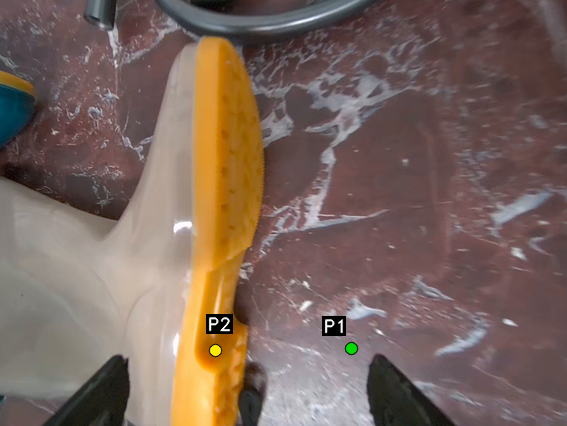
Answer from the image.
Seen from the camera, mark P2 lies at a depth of 169 mm.
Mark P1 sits 208 mm from the camera.
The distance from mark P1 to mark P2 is 98 mm.
